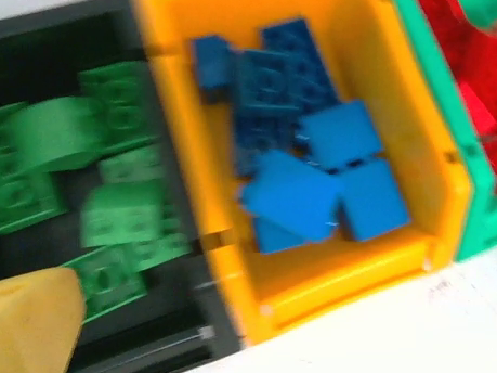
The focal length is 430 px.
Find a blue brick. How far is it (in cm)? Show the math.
Location: (290, 38)
Edges: (281, 24), (316, 109)
Span in pixels = sqrt((316 - 281)**2 + (109 - 24)**2) = 92 px
Real span ~ 5.4 cm
Depth = focal length * real span / span in pixels = 430 * 5.4 / 92 = 25.2 cm
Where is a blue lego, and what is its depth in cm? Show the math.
Location: (341, 136)
Edges: (309, 148), (372, 123)
Span in pixels = sqrt((372 - 309)**2 + (148 - 123)**2) = 68 px
Real span ~ 3.9 cm
Depth = focal length * real span / span in pixels = 430 * 3.9 / 68 = 24.7 cm
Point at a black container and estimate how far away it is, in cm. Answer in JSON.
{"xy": [28, 58], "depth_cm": 20.6}
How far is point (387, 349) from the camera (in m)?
0.25
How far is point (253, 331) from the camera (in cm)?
19.9
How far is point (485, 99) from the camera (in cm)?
25.5
